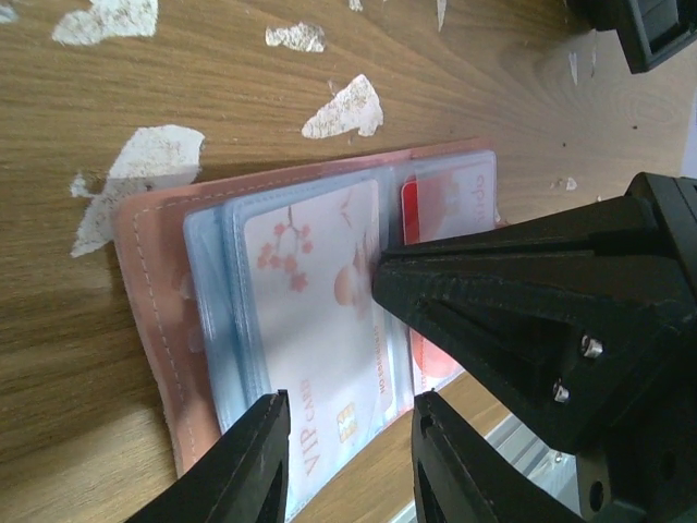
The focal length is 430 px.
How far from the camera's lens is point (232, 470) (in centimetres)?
6.2

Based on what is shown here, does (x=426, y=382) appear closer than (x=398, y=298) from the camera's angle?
No

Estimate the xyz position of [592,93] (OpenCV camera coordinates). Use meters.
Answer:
(0.159, -0.112, 0.274)

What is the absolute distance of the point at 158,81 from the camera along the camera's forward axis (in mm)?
91

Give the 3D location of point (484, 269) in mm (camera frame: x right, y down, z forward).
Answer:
(38, 1, 118)

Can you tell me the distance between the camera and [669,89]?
1.388ft

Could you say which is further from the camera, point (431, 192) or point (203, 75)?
point (431, 192)

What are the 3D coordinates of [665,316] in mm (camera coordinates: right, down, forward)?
(69, 11, 91)

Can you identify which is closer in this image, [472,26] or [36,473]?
[36,473]

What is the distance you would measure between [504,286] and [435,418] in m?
0.047

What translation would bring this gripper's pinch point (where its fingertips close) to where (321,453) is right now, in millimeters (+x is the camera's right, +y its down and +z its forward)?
(-9, 24, 36)

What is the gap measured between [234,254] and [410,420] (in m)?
0.125

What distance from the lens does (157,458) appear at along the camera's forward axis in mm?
106

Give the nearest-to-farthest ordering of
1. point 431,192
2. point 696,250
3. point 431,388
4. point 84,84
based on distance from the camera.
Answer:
point 84,84, point 696,250, point 431,192, point 431,388

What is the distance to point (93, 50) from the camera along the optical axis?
0.082 m

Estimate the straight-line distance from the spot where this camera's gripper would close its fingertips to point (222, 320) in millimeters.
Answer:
37

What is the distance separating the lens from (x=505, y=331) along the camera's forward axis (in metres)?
0.140

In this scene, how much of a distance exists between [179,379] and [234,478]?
47 millimetres

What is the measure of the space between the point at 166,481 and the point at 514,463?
257mm

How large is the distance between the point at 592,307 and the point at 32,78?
0.125 metres

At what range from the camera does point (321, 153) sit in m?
0.126

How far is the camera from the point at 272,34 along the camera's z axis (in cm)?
10.8

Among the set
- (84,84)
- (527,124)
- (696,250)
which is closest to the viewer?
(84,84)

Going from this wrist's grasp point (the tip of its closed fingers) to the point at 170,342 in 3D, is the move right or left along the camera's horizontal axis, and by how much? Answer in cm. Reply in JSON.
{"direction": "left", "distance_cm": 4.1}

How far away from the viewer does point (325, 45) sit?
12.0cm

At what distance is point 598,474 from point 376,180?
104 mm

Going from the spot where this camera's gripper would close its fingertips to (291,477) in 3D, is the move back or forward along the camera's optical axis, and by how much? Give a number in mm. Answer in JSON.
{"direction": "forward", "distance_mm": 27}
